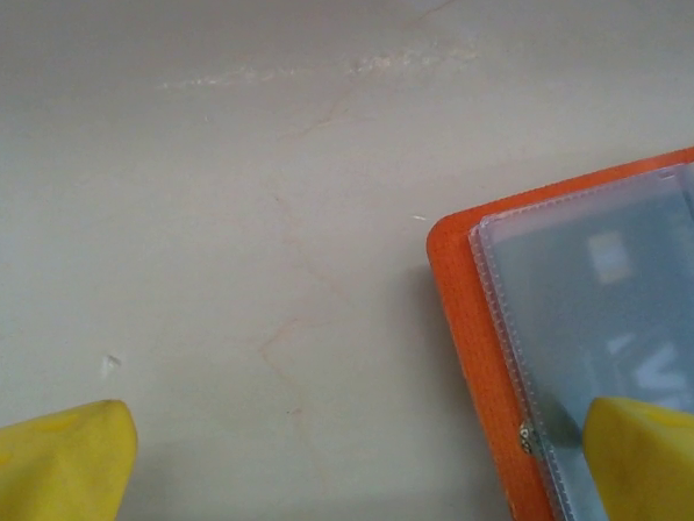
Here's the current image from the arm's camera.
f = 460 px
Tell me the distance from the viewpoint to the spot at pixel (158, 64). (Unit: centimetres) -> 12.3 centimetres
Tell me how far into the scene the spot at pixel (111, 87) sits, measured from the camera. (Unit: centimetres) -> 12.3 centimetres
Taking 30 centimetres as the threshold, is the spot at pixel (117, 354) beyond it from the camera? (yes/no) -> no
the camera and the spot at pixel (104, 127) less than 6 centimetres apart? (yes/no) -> no
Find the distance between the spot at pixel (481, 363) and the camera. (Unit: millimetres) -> 104 millimetres
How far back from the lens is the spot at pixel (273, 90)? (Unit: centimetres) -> 12.3 centimetres
